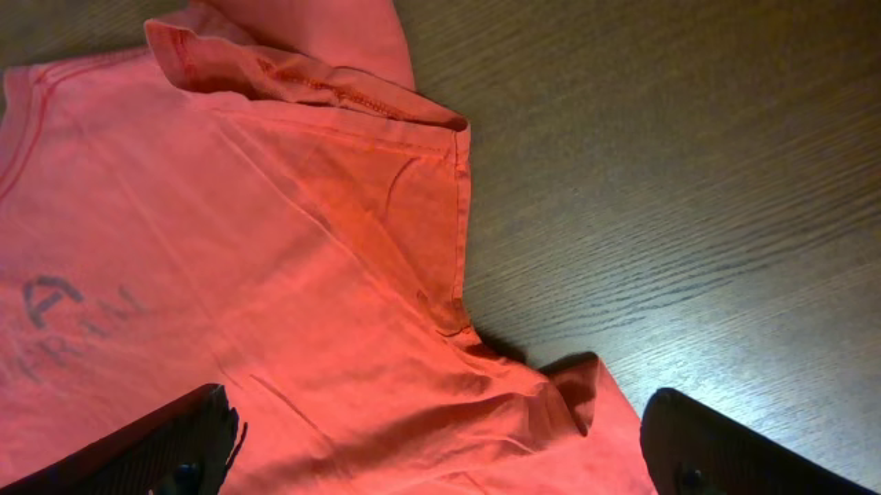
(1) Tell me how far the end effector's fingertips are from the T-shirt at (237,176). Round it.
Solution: The T-shirt at (237,176) sits 9 inches from the gripper's fingertips.
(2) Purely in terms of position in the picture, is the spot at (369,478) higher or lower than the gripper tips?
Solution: In the picture, the spot at (369,478) appears lower than the gripper tips.
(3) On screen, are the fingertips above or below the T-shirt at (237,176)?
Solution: In the image, the fingertips are below the T-shirt at (237,176).
